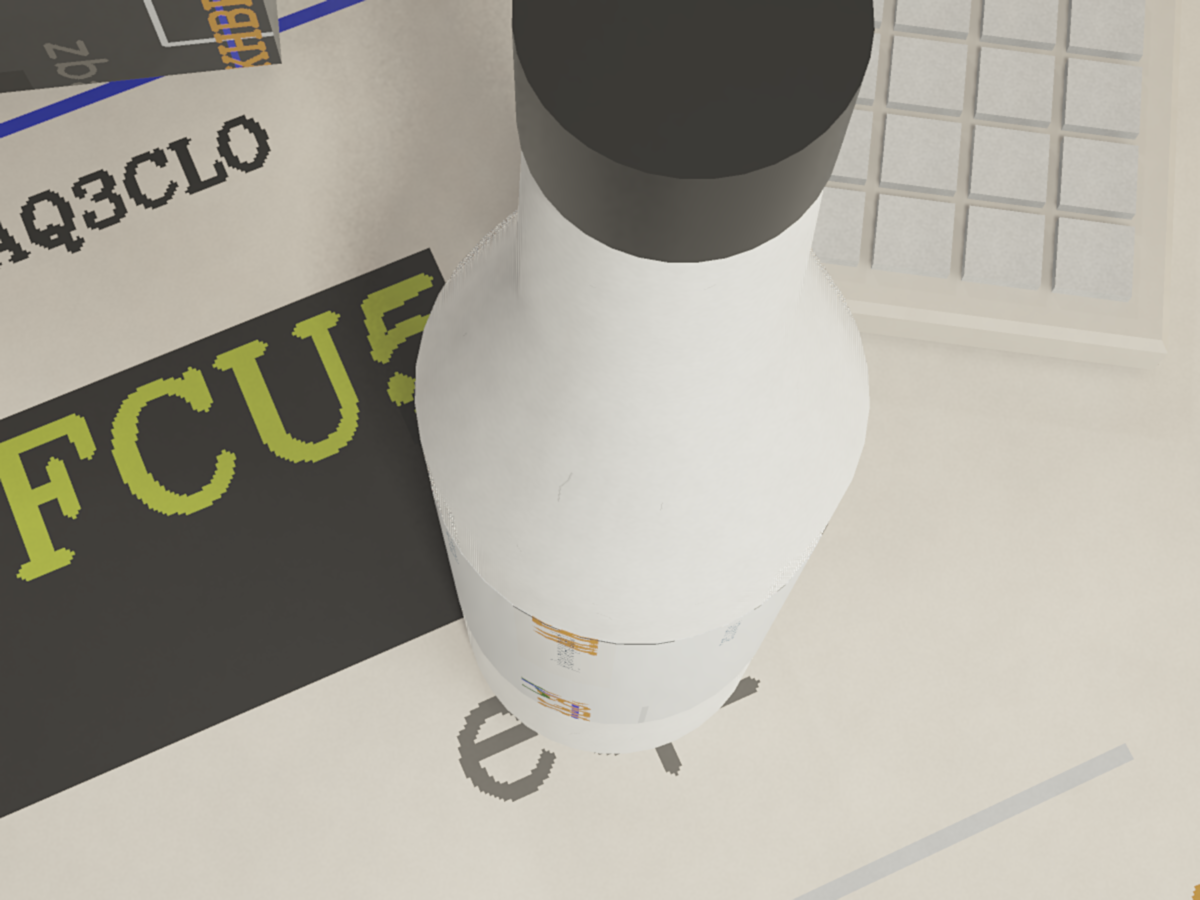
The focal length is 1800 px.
(1) How far is the bottle seen at column 648, row 359 from where the picture was taken?
A. 12.0 in
B. 7.2 in
C. 4.3 in
Solution: B
(2) What's the camera depth reading for the spot at pixel column 87, row 660?
A. 23.8 in
B. 14.3 in
Solution: B
(3) Estimate how far the spot at pixel column 1140, row 47 lies from the bottle seen at column 648, row 359 in the physical scene.
A. 5.5 in
B. 3.1 in
C. 9.8 in
Solution: C
